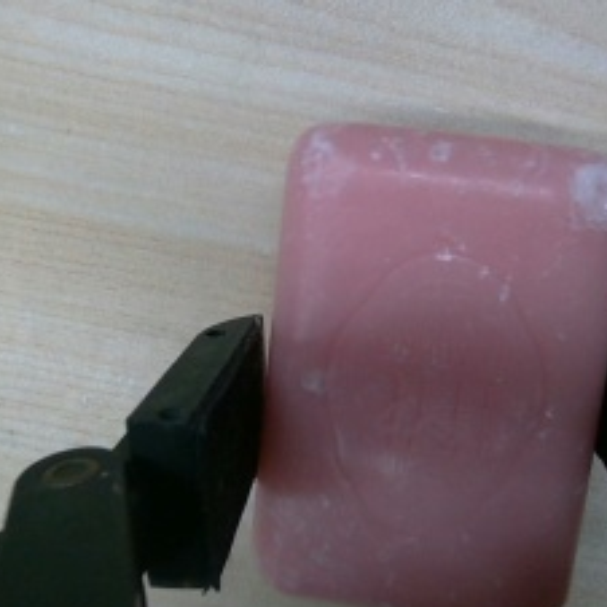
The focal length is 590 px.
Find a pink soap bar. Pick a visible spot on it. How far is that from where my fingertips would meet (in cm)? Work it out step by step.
Where the fingertips would meet: pixel (423, 355), depth ≈ 11.2 cm
Pink soap bar: pixel (455, 237), depth ≈ 8.0 cm
Forward = object depth - fingertip depth = 8.0 - 11.2 = -3.2 cm
Right of the fingertips ≈ 0.2 cm
Down from the fingertips ≈ -1.8 cm
Total distance = sqrt(forward^2 + right^2 + down^2) = sqrt((-3.2)^2 + 0.2^2 + (-1.8)^2) = 3.7 cm
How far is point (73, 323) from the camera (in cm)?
12.1
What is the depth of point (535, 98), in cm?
10.9
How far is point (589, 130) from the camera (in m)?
0.109
